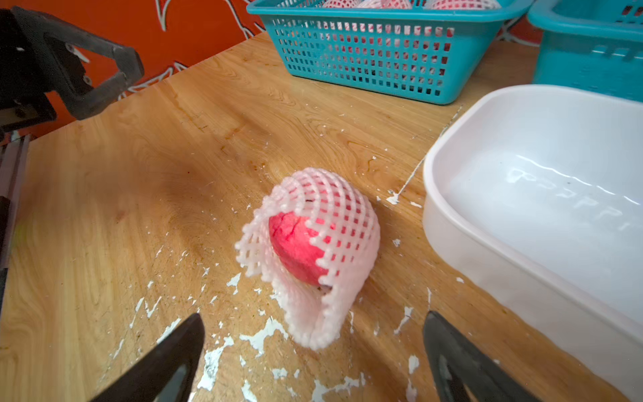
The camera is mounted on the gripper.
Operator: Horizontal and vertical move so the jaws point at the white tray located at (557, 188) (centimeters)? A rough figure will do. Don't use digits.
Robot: Right: twenty-one centimetres / up: one centimetre
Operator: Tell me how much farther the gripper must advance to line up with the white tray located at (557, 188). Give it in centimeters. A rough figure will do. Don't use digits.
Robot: Twelve centimetres
